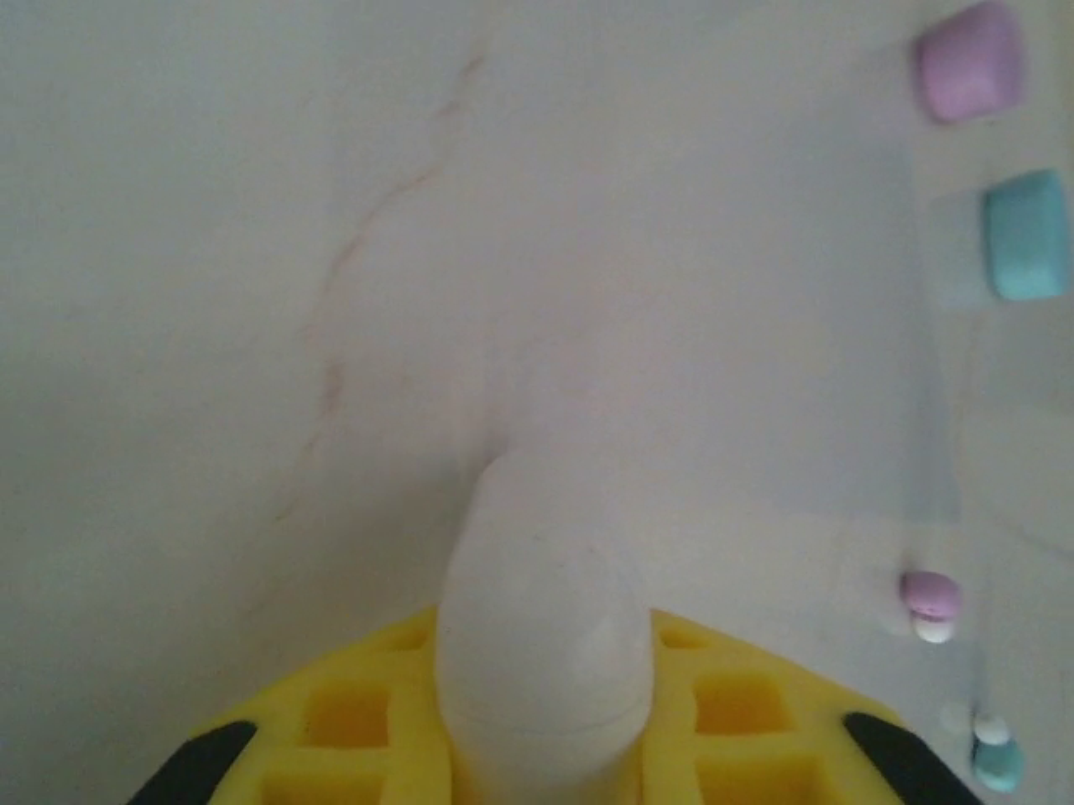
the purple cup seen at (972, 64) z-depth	25 centimeters
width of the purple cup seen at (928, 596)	2 centimeters
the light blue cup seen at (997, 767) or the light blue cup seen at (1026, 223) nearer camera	the light blue cup seen at (997, 767)
